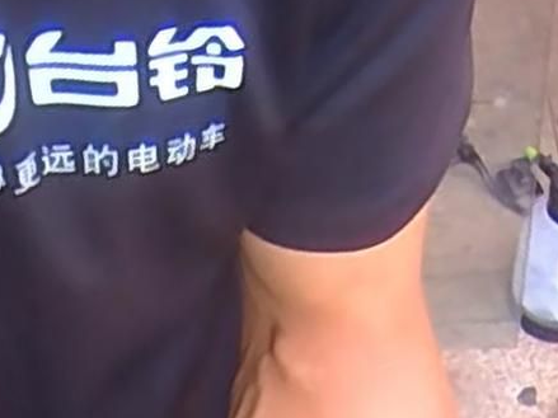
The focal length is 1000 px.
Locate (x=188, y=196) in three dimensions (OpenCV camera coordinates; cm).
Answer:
(-2.5, -0.3, 28.0)

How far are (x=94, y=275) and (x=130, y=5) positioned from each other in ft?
0.263

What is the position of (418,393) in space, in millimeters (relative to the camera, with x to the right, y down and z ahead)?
(49, 65, 347)

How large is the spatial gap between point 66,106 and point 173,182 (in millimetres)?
38

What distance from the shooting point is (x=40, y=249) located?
0.873 ft

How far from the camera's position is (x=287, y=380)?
1.185 feet

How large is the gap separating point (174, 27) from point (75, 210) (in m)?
0.055

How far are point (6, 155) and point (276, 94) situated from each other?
0.230 feet

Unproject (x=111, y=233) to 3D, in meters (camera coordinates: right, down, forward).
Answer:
(-0.045, 0.007, 0.271)

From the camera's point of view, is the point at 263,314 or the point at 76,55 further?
the point at 263,314

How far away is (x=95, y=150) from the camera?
0.254 meters

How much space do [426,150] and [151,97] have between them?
104mm

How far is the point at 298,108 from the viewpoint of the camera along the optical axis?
0.275m

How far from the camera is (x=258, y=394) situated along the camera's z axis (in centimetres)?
36.7

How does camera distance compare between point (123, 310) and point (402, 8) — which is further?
point (123, 310)

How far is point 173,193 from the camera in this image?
10.83 inches

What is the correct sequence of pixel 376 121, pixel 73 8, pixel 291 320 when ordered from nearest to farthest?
pixel 73 8 < pixel 376 121 < pixel 291 320

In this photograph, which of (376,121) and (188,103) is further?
(376,121)

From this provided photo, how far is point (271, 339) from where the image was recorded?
0.374 metres

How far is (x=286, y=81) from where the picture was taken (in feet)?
0.870

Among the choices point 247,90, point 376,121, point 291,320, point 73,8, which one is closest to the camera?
point 73,8

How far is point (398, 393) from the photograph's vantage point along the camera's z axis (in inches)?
13.51

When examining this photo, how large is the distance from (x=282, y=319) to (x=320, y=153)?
8.9 centimetres
